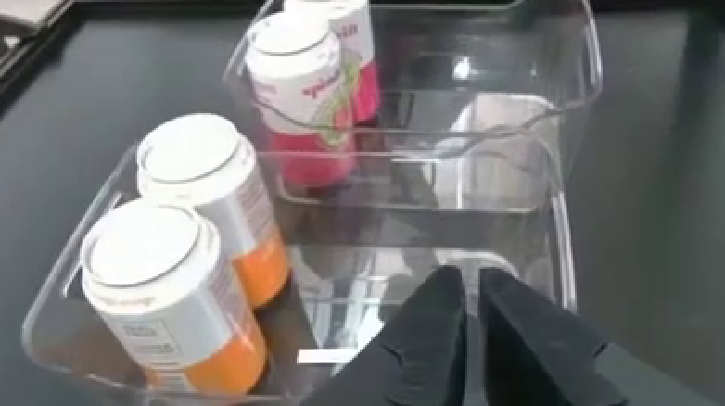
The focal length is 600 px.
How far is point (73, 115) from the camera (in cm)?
59.8
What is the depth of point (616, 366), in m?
0.07
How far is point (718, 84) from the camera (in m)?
0.60
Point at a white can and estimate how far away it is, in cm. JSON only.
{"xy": [164, 291], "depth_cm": 27.8}
